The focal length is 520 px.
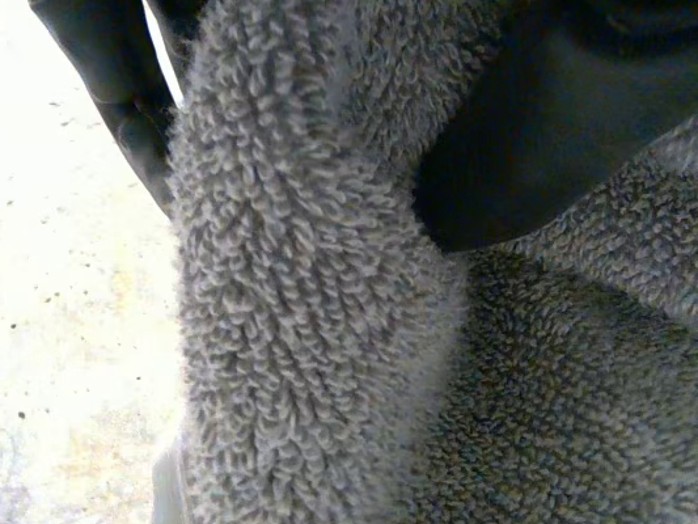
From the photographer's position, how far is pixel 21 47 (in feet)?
2.177

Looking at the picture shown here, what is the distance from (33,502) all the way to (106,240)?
264 millimetres

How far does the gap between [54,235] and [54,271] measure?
4.4 cm

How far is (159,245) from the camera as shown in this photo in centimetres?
57.8

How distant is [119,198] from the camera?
59.9 centimetres

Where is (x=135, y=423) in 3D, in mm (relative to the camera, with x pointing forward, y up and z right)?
(507, -158, -208)

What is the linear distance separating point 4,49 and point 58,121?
13.6 cm

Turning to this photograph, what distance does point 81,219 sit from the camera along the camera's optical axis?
58.6 centimetres

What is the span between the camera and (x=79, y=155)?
2.019ft

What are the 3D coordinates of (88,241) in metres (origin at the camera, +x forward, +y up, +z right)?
(0.576, 0.023, -0.289)

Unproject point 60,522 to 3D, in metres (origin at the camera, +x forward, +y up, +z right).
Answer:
(0.469, -0.234, -0.259)

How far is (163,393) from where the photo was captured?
0.519 metres

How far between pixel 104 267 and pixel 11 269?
0.315ft

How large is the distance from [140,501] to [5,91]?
51.6cm

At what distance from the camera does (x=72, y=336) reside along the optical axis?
1.757ft

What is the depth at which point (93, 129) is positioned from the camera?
2.066ft

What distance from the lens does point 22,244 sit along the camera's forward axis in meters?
0.569

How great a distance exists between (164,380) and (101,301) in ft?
0.367
